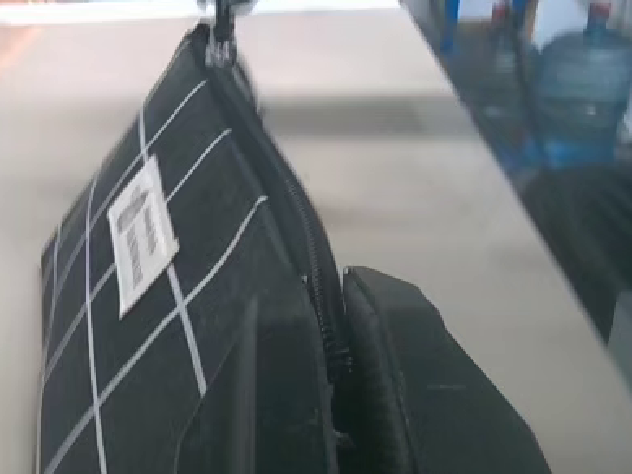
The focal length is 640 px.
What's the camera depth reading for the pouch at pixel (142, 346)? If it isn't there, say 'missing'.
Approx. 15.8 cm
